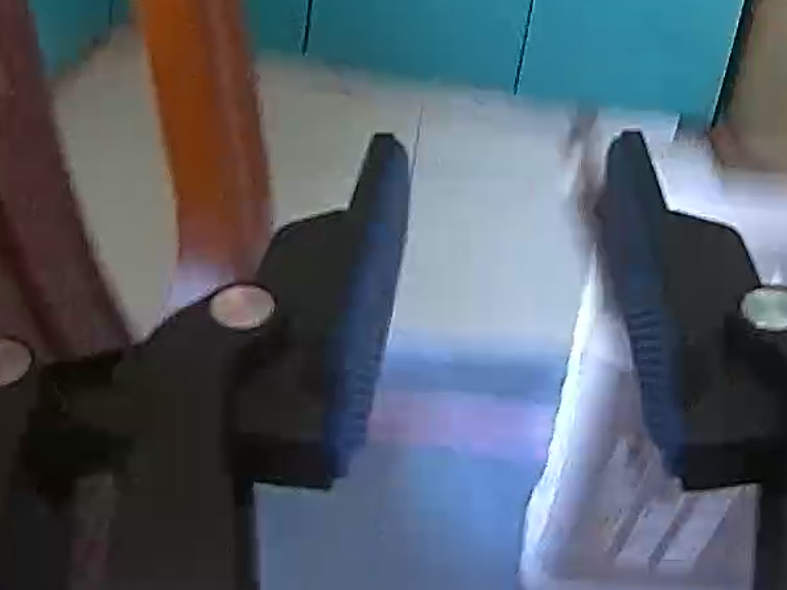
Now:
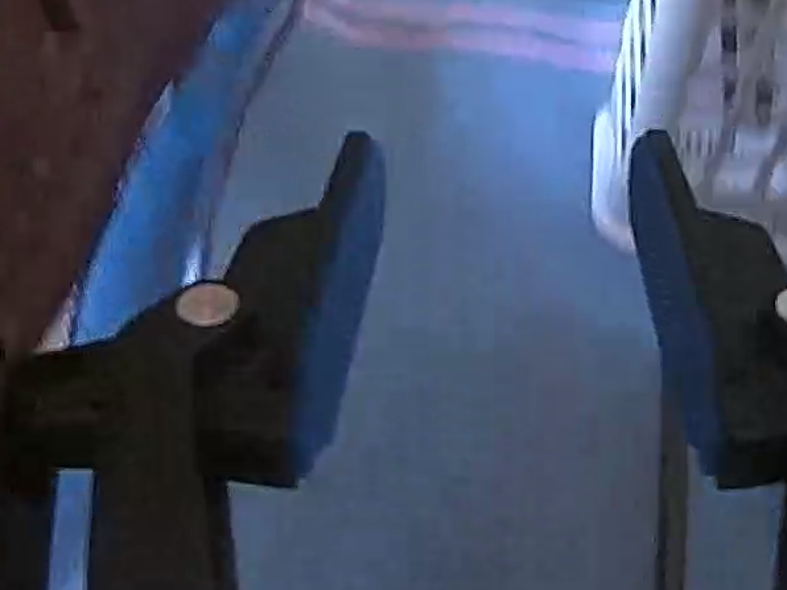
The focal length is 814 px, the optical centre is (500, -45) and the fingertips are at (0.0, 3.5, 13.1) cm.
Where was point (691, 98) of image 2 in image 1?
[603, 484]
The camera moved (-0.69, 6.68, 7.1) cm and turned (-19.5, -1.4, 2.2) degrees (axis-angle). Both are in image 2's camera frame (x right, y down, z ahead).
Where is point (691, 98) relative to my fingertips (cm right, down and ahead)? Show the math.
In image 1: (603, 484)
Lens distortion: too large to triangulate
Depth: about 21.5 cm
Right of the camera: about 5.2 cm
Down from the camera: about 3.9 cm
Offset = (right, down, depth) - fingertips = (5.2, 3.9, 21.5) - (0.0, 3.5, 13.1) = (5.2, 0.4, 8.4) cm
Between the fingers? no
